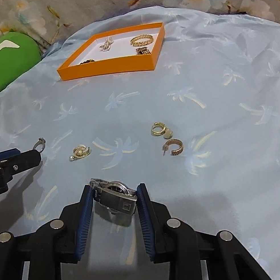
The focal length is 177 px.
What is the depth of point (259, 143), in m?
0.13
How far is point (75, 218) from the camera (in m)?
0.09
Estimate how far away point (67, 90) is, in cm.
31.4
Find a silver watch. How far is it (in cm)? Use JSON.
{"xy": [115, 198], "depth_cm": 10.9}
